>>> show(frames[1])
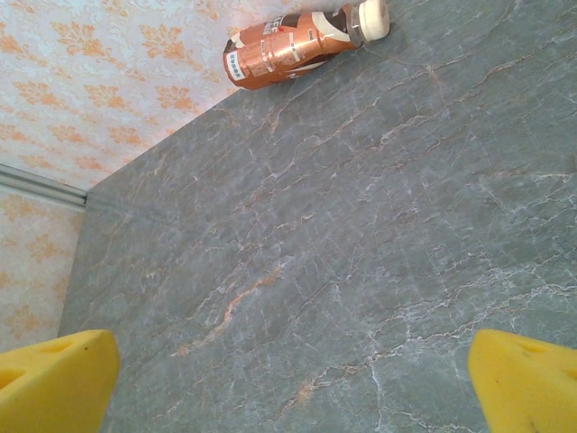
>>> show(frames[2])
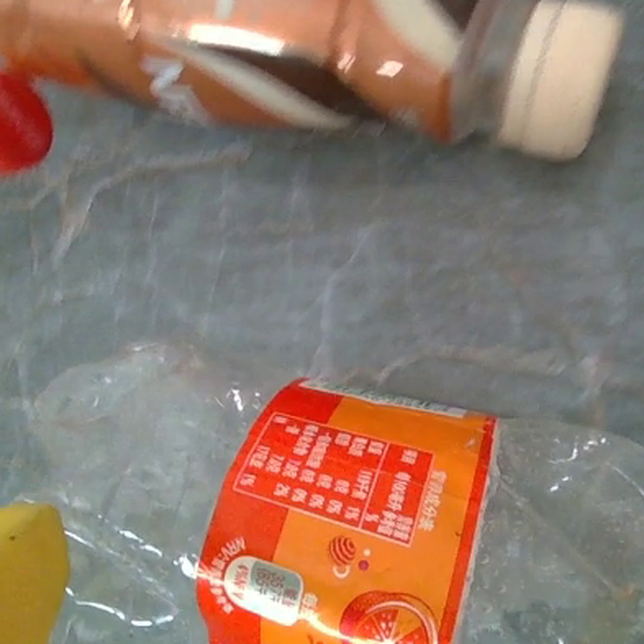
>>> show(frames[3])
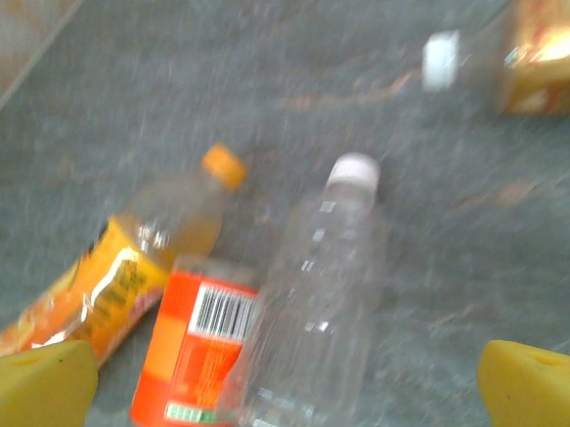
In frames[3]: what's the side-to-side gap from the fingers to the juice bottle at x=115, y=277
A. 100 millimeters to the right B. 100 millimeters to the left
B

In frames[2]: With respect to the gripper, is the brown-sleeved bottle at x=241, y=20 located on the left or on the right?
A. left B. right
A

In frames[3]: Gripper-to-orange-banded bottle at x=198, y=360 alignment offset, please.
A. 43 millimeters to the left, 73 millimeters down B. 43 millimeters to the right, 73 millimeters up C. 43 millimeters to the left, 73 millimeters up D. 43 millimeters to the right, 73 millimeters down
A

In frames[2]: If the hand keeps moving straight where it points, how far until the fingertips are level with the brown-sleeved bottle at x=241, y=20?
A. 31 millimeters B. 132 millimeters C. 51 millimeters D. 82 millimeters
D

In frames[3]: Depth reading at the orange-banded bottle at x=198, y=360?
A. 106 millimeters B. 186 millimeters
B

